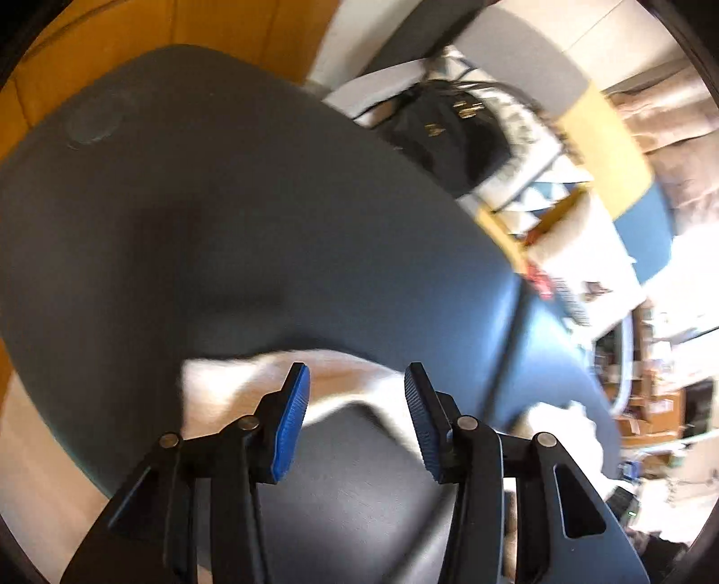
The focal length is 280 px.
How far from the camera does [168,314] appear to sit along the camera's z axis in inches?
7.39

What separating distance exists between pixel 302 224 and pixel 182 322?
0.466 feet

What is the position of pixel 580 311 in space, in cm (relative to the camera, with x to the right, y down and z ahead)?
(83.1, 4.0, 76.3)

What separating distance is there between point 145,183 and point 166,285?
122mm

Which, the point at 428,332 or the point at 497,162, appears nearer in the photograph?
the point at 428,332

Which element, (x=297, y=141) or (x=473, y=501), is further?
(x=297, y=141)

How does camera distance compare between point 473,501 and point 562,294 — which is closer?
point 473,501

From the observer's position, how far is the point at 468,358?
0.285 meters

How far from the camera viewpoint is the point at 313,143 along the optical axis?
0.294 meters

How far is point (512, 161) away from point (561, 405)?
602mm

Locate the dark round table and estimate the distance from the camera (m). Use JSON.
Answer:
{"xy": [225, 225], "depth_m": 0.227}

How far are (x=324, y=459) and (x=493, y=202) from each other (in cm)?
77.5

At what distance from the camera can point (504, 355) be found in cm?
31.1

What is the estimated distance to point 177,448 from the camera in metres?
0.065

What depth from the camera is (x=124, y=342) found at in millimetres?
165

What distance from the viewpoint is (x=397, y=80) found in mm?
470

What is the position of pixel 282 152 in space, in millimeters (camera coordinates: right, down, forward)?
(-82, -168, 275)

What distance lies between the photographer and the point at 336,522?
0.184m
